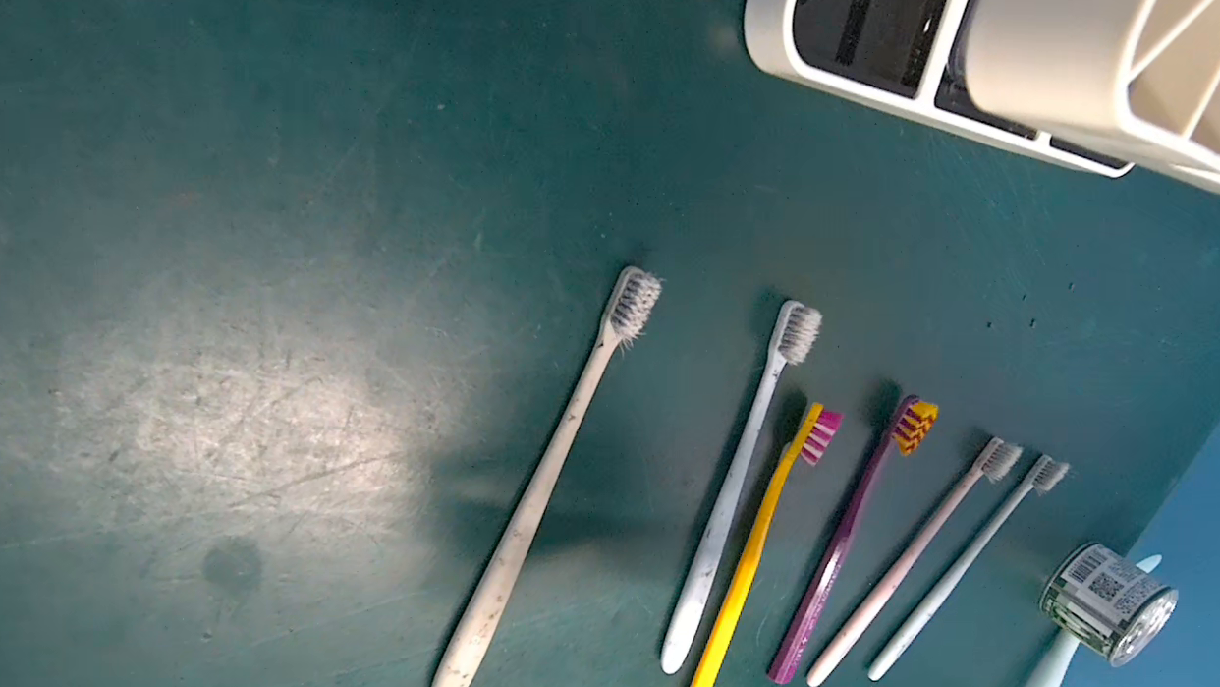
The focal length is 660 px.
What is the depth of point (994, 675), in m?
0.600
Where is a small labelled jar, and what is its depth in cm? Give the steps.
Position in the image: (1107, 602)
Endpoints: (1079, 641), (1133, 564)
Span in the image = √((1133 - 1079)² + (641 - 564)²) = 94 px
Physical span ≈ 7.1 cm
Depth = focal length × physical span / span in the image = 660 × 7.1 / 94 = 49.9 cm
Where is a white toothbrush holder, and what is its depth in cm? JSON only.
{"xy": [1041, 63], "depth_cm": 12.8}
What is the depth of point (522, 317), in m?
0.213
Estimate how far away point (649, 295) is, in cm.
21.7
